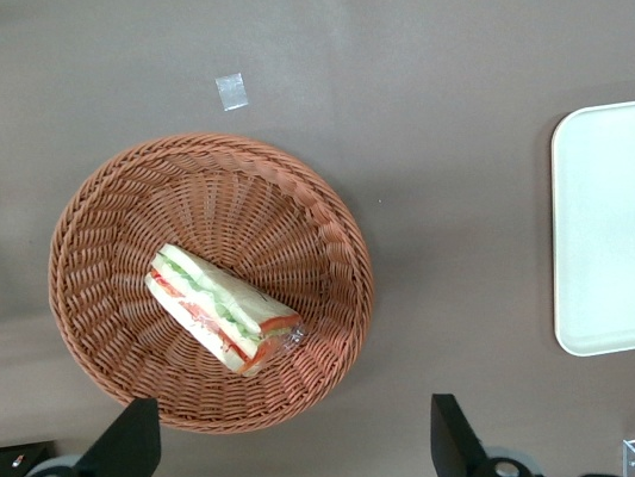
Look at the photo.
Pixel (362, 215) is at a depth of 46.7 cm.
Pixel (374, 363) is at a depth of 50.9 cm.
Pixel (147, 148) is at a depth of 39.4 cm.
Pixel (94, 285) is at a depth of 45.9 cm.
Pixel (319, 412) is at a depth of 52.4 cm.
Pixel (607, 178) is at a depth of 45.6 cm.
